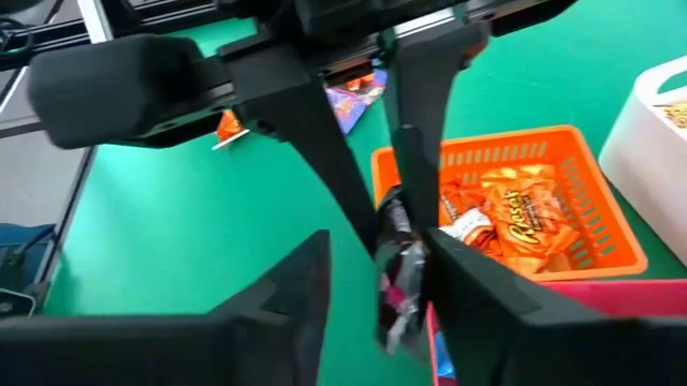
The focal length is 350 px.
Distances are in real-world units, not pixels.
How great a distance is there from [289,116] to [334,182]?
0.026 meters

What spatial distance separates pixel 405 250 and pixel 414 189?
0.107ft

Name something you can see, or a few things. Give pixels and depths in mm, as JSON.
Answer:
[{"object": "bar", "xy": [396, 267], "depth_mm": 87}, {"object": "orange bin", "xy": [601, 241], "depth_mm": 227}]

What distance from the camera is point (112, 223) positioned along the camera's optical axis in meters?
0.356

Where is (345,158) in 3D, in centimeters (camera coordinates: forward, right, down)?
(11.4, 0.1, -1.1)

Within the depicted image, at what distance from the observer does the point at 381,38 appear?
0.385 ft

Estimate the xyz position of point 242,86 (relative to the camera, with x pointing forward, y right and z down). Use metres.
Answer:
(0.106, -0.030, -0.032)

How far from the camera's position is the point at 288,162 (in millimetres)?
358

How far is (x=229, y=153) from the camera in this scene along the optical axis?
37.8 centimetres

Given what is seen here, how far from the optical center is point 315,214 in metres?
0.321

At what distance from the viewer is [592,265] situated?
0.235m

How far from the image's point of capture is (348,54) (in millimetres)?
119

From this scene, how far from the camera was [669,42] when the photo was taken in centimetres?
35.2

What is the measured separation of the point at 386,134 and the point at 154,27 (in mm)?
420

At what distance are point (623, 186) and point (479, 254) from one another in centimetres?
26.8

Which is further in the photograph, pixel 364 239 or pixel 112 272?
pixel 112 272

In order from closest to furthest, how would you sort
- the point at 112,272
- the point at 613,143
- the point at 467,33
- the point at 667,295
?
1. the point at 467,33
2. the point at 667,295
3. the point at 613,143
4. the point at 112,272

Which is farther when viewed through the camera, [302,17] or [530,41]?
[530,41]
